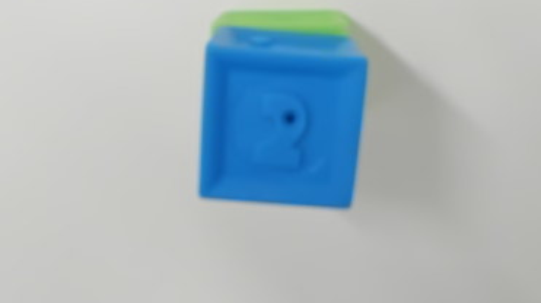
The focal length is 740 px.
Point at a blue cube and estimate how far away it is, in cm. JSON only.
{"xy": [283, 89], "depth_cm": 24.5}
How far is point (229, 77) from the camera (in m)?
0.24
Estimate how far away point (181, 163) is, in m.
0.35
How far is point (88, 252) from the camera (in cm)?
36.7
